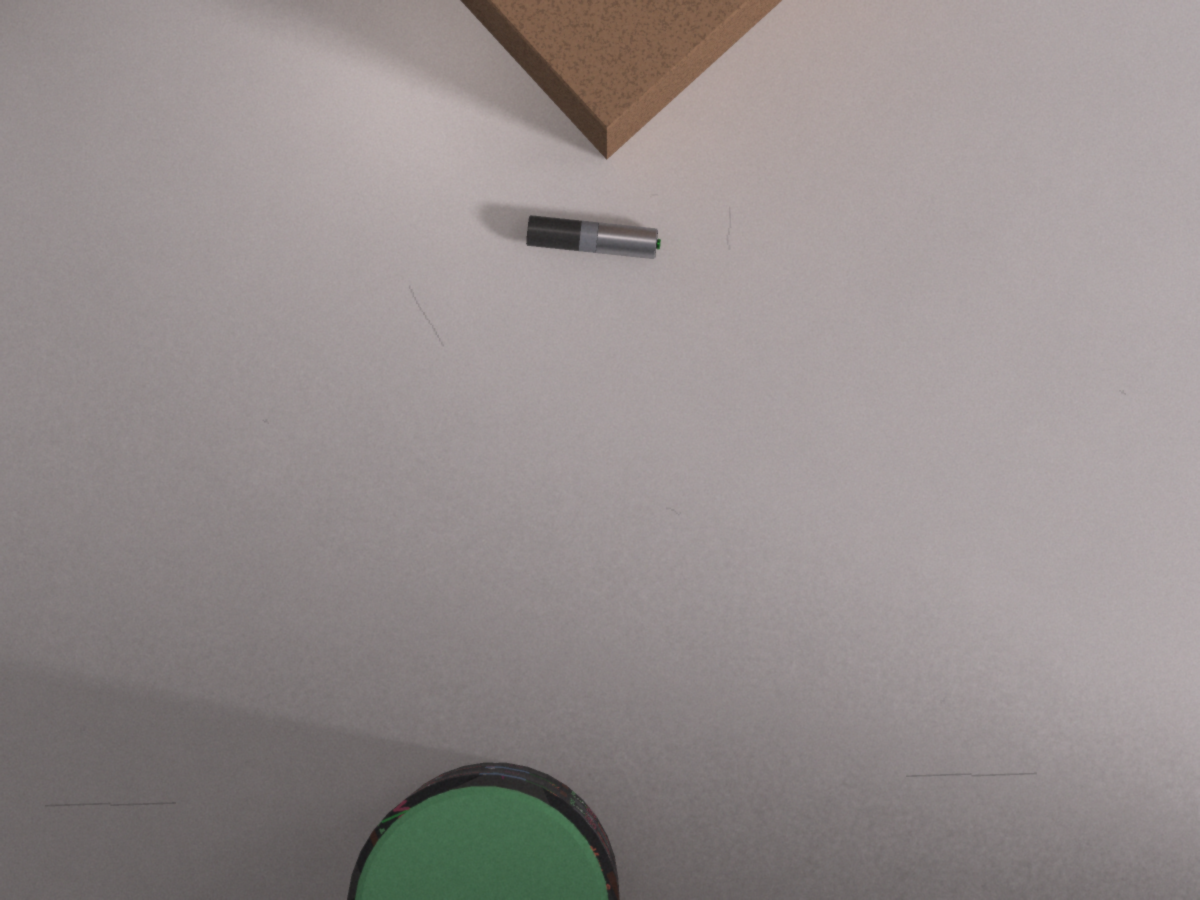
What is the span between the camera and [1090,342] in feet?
4.32

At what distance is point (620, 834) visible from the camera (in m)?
1.31

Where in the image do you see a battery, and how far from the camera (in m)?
(592, 237), 1.309 m

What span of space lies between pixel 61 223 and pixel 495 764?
9.35 inches

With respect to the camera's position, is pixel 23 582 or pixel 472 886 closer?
pixel 472 886

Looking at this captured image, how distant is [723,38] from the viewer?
128.0cm

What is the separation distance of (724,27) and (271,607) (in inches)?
9.86

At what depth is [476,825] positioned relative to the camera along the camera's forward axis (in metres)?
1.17

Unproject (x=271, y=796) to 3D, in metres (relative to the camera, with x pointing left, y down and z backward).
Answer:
(0.111, 0.117, -1.310)

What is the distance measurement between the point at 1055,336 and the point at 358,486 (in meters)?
0.24

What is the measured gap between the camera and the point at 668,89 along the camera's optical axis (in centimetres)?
128.2

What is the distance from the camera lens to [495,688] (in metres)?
1.31

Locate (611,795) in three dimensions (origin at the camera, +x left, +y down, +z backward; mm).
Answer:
(-4, 117, -1310)

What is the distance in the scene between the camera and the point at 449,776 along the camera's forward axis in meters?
1.22

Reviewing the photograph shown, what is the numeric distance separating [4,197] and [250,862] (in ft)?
0.79

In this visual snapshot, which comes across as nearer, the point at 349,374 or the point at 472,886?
the point at 472,886

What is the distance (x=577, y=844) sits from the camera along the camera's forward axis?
1.17 metres

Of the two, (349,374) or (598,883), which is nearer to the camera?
(598,883)
